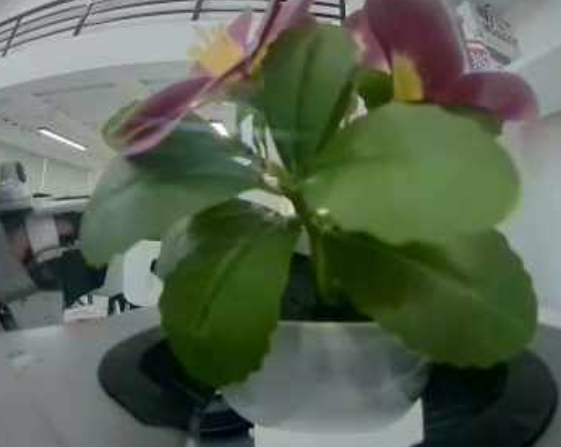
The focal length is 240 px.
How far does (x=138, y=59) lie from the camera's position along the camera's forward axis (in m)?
1.760

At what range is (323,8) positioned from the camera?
6.206ft

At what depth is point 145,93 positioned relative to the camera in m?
2.635

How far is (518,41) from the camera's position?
0.306 m

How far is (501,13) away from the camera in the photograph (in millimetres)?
306

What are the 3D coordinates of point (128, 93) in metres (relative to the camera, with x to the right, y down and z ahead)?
(-1.941, -1.524, 2.598)

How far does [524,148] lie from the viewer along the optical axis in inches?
13.95

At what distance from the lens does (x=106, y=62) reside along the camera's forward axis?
1.760 m

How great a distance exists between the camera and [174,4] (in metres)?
1.889

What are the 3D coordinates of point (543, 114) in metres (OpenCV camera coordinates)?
(0.529, -0.202, 0.293)

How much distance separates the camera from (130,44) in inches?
68.88

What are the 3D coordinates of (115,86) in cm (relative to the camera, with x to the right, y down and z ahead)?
(-204.5, -154.0, 245.0)
